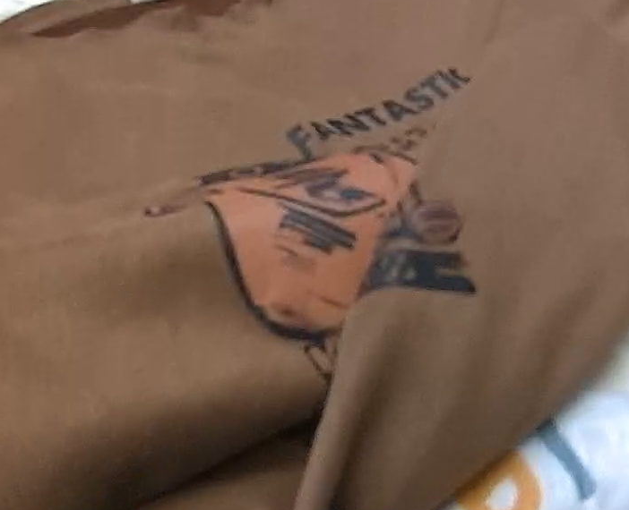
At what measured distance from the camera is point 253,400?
0.16 m

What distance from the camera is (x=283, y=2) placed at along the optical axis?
35.9cm

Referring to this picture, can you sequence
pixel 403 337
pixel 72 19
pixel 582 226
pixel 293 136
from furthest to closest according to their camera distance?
pixel 72 19
pixel 293 136
pixel 582 226
pixel 403 337

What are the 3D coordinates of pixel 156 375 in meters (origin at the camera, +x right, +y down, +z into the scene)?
(-0.040, 0.030, 0.163)

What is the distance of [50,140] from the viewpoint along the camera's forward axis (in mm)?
261

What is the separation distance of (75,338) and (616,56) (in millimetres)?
301

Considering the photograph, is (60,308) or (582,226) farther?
(582,226)

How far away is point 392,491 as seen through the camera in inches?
6.13

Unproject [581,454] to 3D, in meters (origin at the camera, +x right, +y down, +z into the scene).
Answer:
(0.086, 0.060, 0.192)

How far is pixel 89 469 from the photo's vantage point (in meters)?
0.15

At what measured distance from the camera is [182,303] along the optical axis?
17.6cm

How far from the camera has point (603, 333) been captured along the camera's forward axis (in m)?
0.21

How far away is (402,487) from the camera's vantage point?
15.7 cm

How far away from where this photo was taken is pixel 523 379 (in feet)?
0.61

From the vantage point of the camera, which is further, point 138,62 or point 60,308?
point 138,62

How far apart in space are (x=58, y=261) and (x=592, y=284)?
0.17 meters

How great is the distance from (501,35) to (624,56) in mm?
70

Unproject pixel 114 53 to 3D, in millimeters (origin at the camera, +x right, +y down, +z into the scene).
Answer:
(-94, -102, 307)

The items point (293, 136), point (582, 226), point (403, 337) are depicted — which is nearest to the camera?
point (403, 337)

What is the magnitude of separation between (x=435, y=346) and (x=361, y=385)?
2.7 cm

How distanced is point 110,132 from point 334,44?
0.13 meters

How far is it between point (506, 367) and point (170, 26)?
0.24m

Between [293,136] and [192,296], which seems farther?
[293,136]
